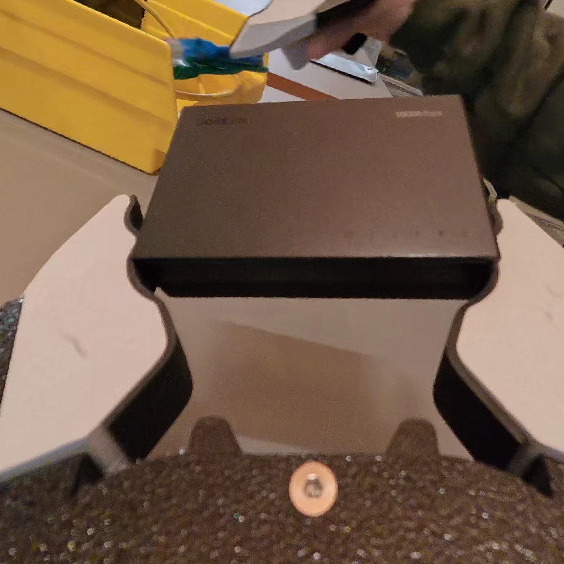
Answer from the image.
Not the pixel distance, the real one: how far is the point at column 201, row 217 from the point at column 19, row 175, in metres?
roughly 0.227 metres
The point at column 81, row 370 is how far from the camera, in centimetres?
The point at column 81, row 370 sits about 7.4 centimetres away.
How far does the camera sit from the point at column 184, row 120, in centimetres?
The depth is 11.0 centimetres.
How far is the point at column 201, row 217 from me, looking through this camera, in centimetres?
About 9.5 centimetres from the camera.
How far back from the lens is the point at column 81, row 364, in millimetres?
The camera is 75 millimetres from the point at column 81, row 364.
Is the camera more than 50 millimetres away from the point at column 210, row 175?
Yes
